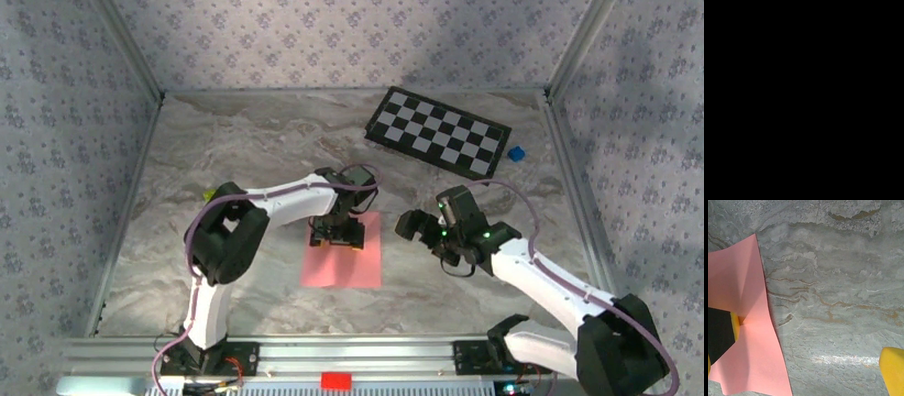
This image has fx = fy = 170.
From fingertips to the sheet @ x=735, y=283, what's the distance?
1: 39.7 cm 2: 25.3 cm 3: 62.4 cm 4: 16.1 cm
4: 16.1 cm

